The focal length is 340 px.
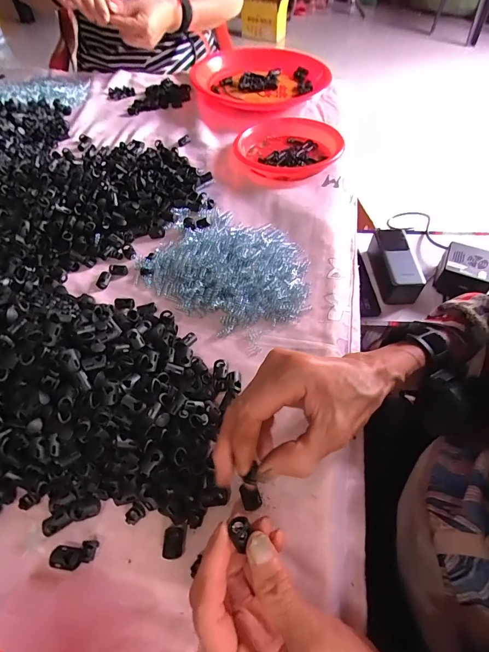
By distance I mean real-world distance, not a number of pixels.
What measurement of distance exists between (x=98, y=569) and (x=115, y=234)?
0.352m

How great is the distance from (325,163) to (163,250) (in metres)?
0.265

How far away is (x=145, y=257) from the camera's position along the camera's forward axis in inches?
16.35

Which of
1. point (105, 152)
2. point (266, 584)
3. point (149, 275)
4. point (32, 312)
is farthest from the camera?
point (105, 152)

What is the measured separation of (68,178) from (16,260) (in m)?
0.145

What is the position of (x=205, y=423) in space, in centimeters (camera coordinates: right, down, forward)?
(-3.3, 8.3, 29.3)

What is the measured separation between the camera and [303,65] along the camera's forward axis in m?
0.699

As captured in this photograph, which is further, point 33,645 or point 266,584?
point 33,645

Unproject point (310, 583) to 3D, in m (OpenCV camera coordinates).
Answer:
(0.046, 0.177, 0.236)

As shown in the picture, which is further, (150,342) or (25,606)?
(150,342)

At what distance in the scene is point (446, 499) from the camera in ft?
0.987

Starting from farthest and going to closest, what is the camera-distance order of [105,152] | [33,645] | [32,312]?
[105,152], [32,312], [33,645]

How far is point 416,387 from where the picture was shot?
1.027 ft

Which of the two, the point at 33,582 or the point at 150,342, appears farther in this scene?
the point at 150,342

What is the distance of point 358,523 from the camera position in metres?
0.278

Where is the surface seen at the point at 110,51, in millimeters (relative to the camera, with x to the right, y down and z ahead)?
(-320, -656, 824)

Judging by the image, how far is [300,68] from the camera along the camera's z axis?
0.690 m

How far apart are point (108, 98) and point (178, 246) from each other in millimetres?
486

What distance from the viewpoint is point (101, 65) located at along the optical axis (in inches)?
34.00

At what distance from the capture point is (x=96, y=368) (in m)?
0.288

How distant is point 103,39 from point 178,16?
215 mm

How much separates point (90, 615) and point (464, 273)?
1.998 feet

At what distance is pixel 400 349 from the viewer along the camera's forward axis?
0.949ft
